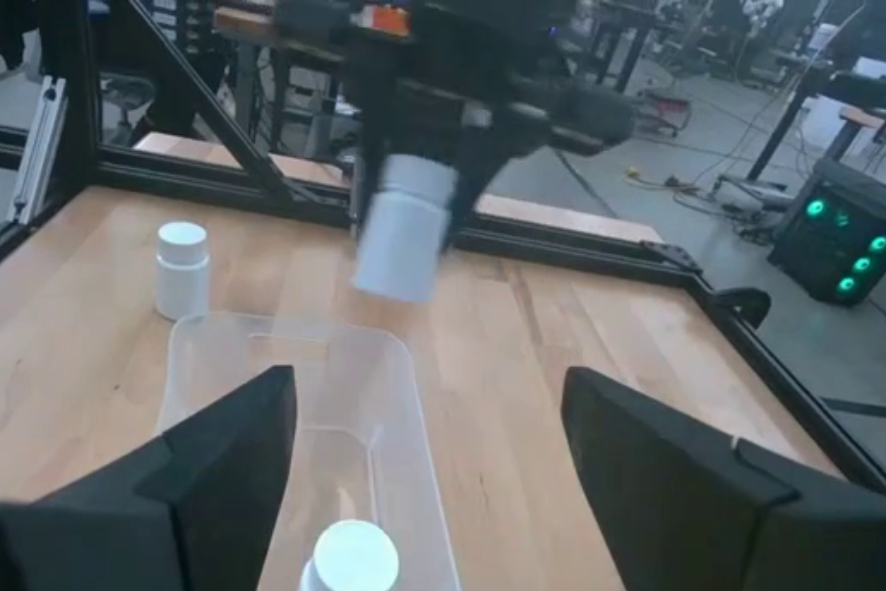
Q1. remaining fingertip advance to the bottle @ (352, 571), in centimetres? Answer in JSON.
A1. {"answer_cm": 7.4}

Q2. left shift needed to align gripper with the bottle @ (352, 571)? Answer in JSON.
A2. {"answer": true}

